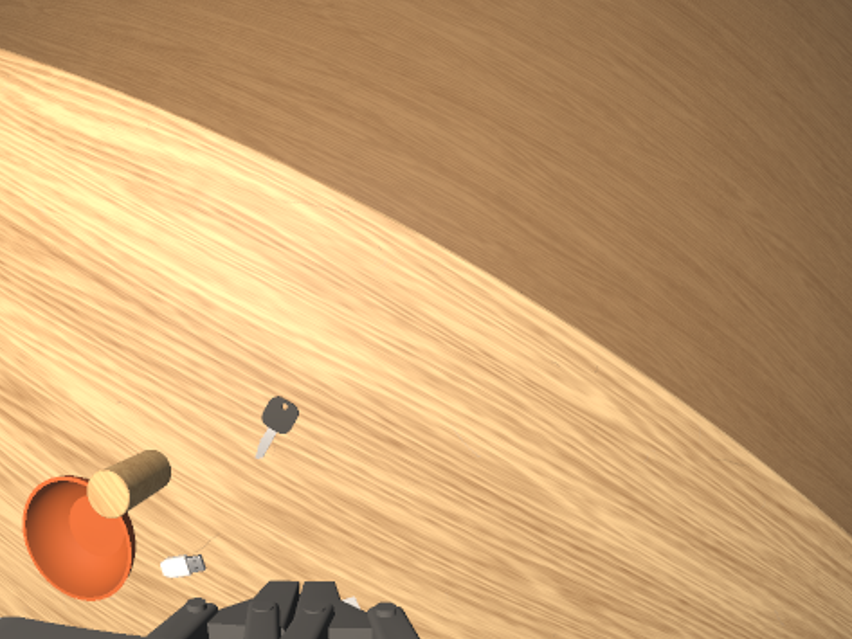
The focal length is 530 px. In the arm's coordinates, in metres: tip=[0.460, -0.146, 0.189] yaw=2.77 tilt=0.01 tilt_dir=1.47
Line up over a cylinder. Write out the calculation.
Cylinder: pixel (128, 483)
Spot straight below the gripper: (346, 447)
Gap right in the image ~ -0.131 m
Gap up in the image ~ -0.009 m
Image right, in the arm's axes = (cos(yaw), sin(yaw)) = (cos(2.77), sin(2.77)) = (-0.932, 0.363)
Image up, in the arm's axes = (-sin(yaw), cos(yaw)) = (-0.363, -0.932)
Move = gap right * image right + gap up * image up = -0.131 * (-0.932, 0.363) + (-0.009) * (-0.363, -0.932) = (0.125, -0.039) m
New position = tip + move = (0.460, -0.146) + (0.125, -0.039) = (0.585, -0.185) m
Length of the move = sqrt(0.125**2 + (-0.039)**2) = 0.131 m
Lined up before the move (within 0.02 m)? 0.131 >= 0.02, so no
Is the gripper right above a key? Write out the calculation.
Key: pixel (276, 422)
Spot straight below the gripper: (346, 447)
Gap right in the image ~ -0.048 m
Gap up in the image ~ 0.019 m
Image right, in the arm's axes = (cos(yaw), sin(yaw)) = (cos(2.77), sin(2.77)) = (-0.932, 0.363)
Image up, in the arm's axes = (-sin(yaw), cos(yaw)) = (-0.363, -0.932)
Move = gap right * image right + gap up * image up = -0.048 * (-0.932, 0.363) + 0.019 * (-0.363, -0.932) = (0.038, -0.035) m
New position = tip + move = (0.460, -0.146) + (0.038, -0.035) = (0.498, -0.181) m
Length of the move = sqrt(0.038**2 + (-0.035)**2) = 0.052 m
Lined up (within 0.02 m)? 0.052 >= 0.02, so no
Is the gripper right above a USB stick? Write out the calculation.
USB stick: pixel (182, 566)
Spot straight below the gripper: (346, 447)
Gap right in the image ~ -0.125 m
Gap up in the image ~ -0.087 m
Image right, in the arm's axes = (cos(yaw), sin(yaw)) = (cos(2.77), sin(2.77)) = (-0.932, 0.363)
Image up, in the arm's axes = (-sin(yaw), cos(yaw)) = (-0.363, -0.932)
Move = gap right * image right + gap up * image up = -0.125 * (-0.932, 0.363) + (-0.087) * (-0.363, -0.932) = (0.148, 0.036) m
New position = tip + move = (0.460, -0.146) + (0.148, 0.036) = (0.608, -0.110) m
Length of the move = sqrt(0.148**2 + 0.036**2) = 0.152 m
Lined up (within 0.02 m)? 0.152 >= 0.02, so no
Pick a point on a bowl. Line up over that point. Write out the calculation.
Bowl: pixel (76, 540)
Spot straight below the gripper: (346, 447)
Gap right in the image ~ -0.219 m
Gap up in the image ~ -0.075 m
Image right, in the arm's axes = (cos(yaw), sin(yaw)) = (cos(2.77), sin(2.77)) = (-0.932, 0.363)
Image up, in the arm's axes = (-sin(yaw), cos(yaw)) = (-0.363, -0.932)
Move = gap right * image right + gap up * image up = -0.219 * (-0.932, 0.363) + (-0.075) * (-0.363, -0.932) = (0.231, -0.010) m
New position = tip + move = (0.460, -0.146) + (0.231, -0.010) = (0.691, -0.156) m
Length of the move = sqrt(0.231**2 + (-0.010)**2) = 0.231 m
Lined up before the move (within 0.02 m)? 0.231 >= 0.02, so no
